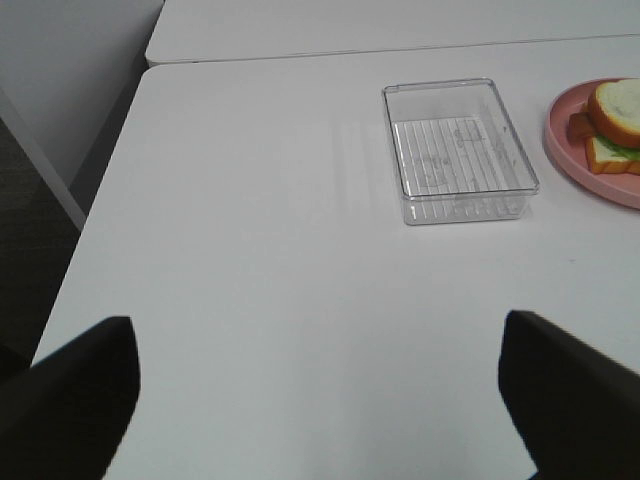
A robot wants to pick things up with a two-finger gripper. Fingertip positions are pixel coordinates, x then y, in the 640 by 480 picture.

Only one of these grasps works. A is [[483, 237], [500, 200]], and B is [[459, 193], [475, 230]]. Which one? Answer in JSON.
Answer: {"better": "B", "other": "off_balance"}

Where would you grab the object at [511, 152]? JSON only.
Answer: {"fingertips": [[381, 158], [402, 156]]}

